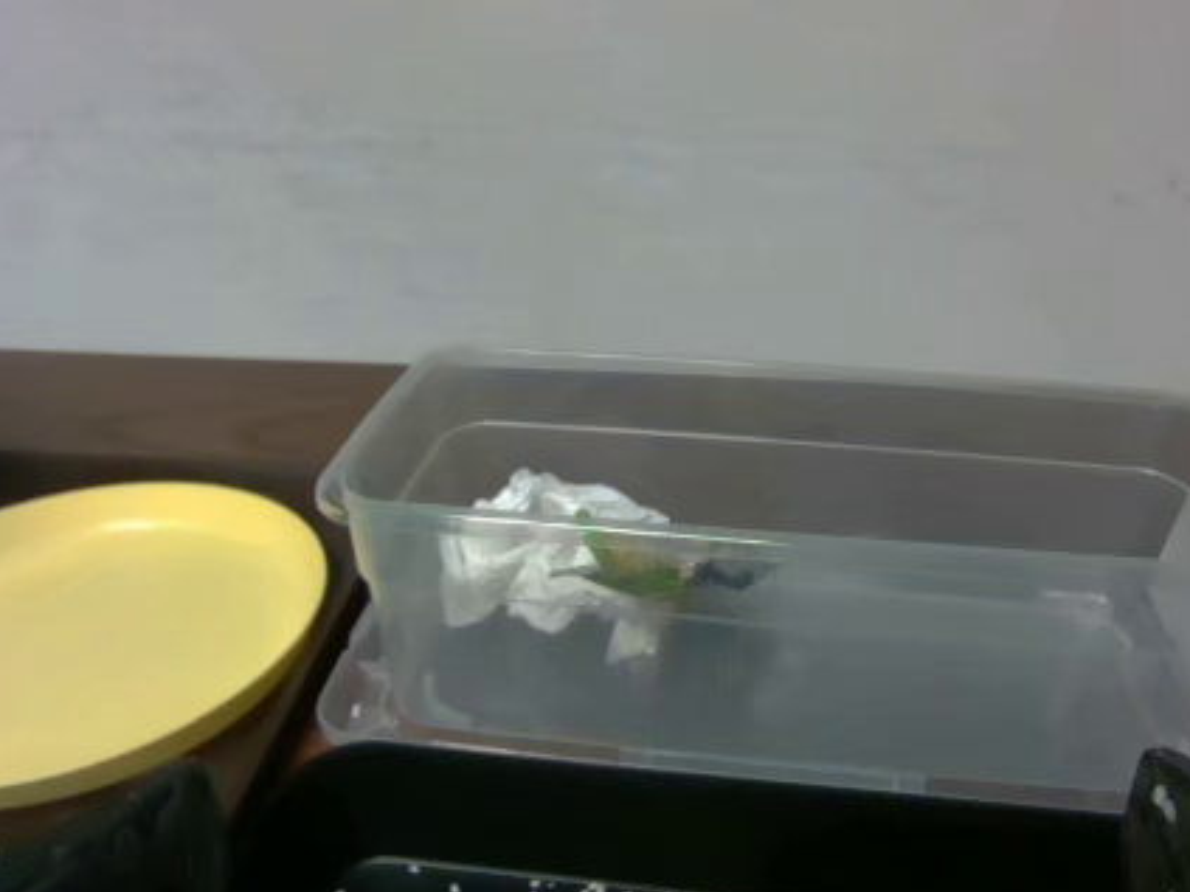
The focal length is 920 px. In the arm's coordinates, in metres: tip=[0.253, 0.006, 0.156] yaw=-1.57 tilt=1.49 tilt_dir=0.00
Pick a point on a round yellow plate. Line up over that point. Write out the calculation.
Round yellow plate: at (60, 637)
Spot straight below the gripper: below the picture
Gap right in the picture ≈ -0.237 m
Gap up in the picture ≈ 0.220 m
Picture right, in the arm's axes = (cos(yaw), sin(yaw)) = (cos(-1.57), sin(-1.57)) = (0.001, -1.000)
Picture up, in the arm's axes = (-sin(yaw), cos(yaw)) = (1.000, 0.001)
Move = gap right × picture right + gap up × picture up = -0.237 × (0.001, -1.000) + 0.220 × (1.000, 0.001) = (0.220, 0.237) m
Goal = tip + move = (0.253, 0.006) + (0.220, 0.237) = (0.473, 0.243) m
Distance to move = √(0.220² + 0.237²) = 0.323 m
Lined up before moving (within 0.02 m)? 0.323 ≥ 0.02, so no
